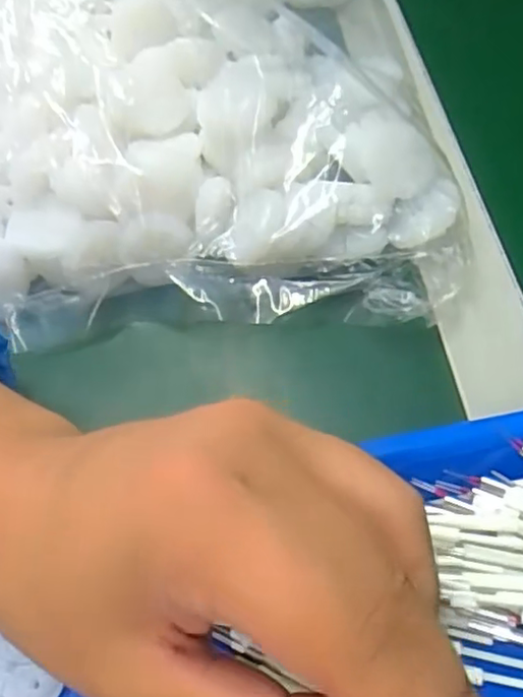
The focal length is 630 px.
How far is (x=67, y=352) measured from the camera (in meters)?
0.312

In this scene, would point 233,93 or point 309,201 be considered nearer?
point 309,201

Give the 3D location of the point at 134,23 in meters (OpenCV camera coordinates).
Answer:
(-0.074, -0.189, 0.367)

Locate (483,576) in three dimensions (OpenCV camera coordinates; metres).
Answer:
(0.073, 0.075, 0.214)

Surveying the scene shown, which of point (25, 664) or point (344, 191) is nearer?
point (25, 664)

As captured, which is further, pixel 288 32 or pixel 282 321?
pixel 288 32

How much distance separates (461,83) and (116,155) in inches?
46.38

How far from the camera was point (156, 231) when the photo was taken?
0.983ft

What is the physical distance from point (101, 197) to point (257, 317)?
0.304 ft

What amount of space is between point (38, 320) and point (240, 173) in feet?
0.406

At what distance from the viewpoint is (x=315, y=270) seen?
0.296 metres

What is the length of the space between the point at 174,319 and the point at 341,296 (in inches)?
3.20

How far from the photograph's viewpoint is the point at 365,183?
1.005 feet

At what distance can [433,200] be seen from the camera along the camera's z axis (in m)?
0.305

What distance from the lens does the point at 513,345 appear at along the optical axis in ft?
0.977

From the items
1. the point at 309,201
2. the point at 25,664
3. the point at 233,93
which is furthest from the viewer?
the point at 233,93

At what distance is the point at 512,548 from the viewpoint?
0.711 ft

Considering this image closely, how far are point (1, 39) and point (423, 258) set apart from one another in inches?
10.01

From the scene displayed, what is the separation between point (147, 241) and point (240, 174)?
0.057 meters

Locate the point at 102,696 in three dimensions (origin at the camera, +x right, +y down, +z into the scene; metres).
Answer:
(-0.038, 0.083, 0.148)

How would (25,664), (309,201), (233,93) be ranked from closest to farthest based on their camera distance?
(25,664) → (309,201) → (233,93)

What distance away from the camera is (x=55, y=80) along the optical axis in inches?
12.21

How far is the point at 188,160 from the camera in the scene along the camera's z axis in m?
0.316
